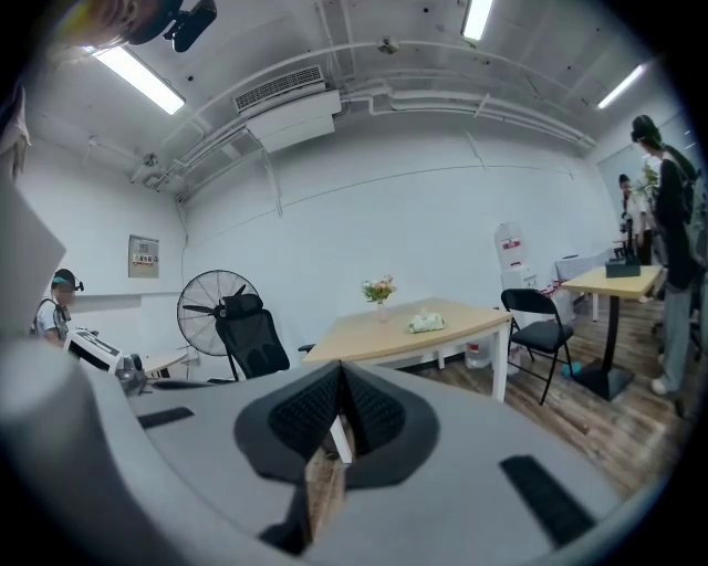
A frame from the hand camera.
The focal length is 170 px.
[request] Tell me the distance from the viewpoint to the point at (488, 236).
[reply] 148.2 cm
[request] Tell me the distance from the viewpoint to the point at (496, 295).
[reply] 145.9 cm
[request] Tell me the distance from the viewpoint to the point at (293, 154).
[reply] 177.4 cm
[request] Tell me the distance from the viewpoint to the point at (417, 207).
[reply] 159.0 cm
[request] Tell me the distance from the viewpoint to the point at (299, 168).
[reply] 175.9 cm
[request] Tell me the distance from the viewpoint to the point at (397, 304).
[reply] 159.8 cm
